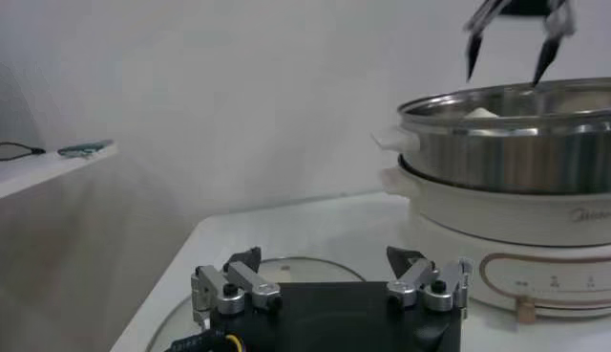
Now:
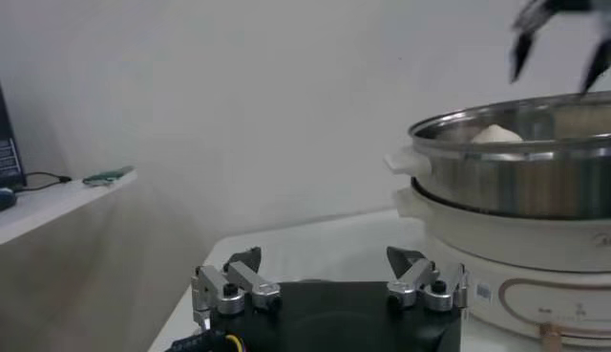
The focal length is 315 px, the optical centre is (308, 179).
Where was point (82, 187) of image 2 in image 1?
[57, 158]
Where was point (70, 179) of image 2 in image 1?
[43, 151]
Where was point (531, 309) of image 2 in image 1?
[509, 282]
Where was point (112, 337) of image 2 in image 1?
[88, 317]
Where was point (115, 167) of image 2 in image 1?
[93, 140]
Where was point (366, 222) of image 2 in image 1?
[350, 204]
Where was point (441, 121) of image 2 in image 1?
[430, 103]
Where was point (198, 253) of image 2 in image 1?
[179, 232]
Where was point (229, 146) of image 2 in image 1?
[214, 124]
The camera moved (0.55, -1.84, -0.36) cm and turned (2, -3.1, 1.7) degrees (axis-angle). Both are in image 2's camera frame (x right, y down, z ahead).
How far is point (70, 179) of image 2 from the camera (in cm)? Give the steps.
Match in image 1: (43, 151)
Lens distortion: small
With the camera's turn undone = (43, 151) rotated by (-2, 3.1, -1.7) degrees = (71, 170)
Shift in y = 170 - 179 = -9 px, too small to triangulate
Depth ≈ 65.7 cm
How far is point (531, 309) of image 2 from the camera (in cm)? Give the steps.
Match in image 1: (509, 282)
Lens distortion: small
With the camera's turn undone = (509, 282) rotated by (-2, 3.1, -1.7) degrees = (540, 292)
Shift in y = 292 - 309 = -17 px
Pixels from centre = 292 - 179 = 113 px
Depth = (focal length · move down - pixels from centre · move ahead) / shift = (315 · (-1.84) - 113 · (-0.36)) / (-17) = (-579.6 - (-40.68)) / (-17) = -538.92 / (-17) = 31.7 cm
